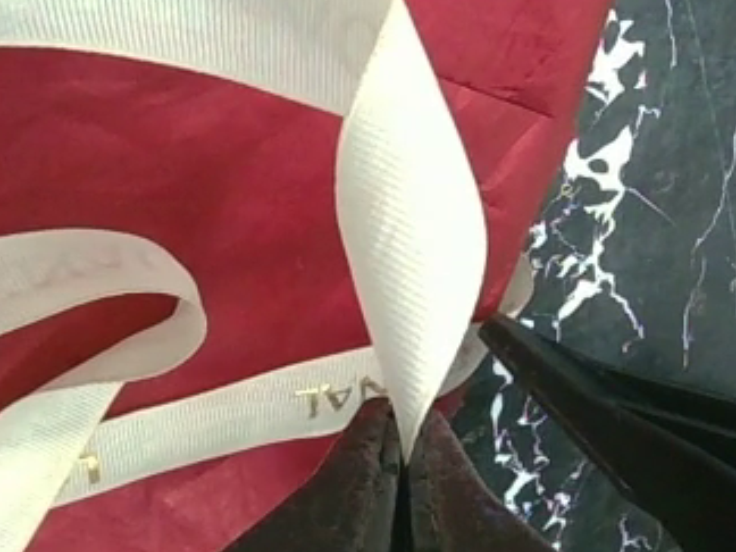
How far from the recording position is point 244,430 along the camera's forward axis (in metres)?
0.235

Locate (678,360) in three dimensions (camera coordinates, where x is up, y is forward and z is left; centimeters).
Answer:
(-3.4, 38.9, -12.5)

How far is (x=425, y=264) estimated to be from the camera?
139 mm

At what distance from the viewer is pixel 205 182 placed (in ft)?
0.626

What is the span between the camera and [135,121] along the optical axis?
0.571 ft

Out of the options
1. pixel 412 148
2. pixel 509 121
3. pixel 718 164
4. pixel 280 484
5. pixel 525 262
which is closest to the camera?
pixel 412 148

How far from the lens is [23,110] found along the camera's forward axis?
16.2 cm

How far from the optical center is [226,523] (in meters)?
0.250

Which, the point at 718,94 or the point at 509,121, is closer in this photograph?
the point at 509,121

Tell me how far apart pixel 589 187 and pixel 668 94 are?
3.9 centimetres

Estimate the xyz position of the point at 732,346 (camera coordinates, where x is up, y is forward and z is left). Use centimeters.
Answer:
(-3.0, 40.6, -15.4)

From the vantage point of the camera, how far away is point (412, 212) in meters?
0.140

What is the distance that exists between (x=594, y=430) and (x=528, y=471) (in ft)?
0.573

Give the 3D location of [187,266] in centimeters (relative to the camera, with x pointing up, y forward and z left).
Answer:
(0.2, 20.0, 3.6)

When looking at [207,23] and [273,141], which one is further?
[273,141]

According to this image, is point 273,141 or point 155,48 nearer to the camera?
point 155,48

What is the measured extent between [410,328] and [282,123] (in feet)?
0.217

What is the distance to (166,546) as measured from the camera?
24.5cm

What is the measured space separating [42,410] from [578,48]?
0.138 m

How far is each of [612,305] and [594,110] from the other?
8.3cm

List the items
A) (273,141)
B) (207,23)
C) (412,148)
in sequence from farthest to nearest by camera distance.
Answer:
(273,141) → (207,23) → (412,148)

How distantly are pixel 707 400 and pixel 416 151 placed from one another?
0.132 meters

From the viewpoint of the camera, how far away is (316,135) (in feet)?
0.639
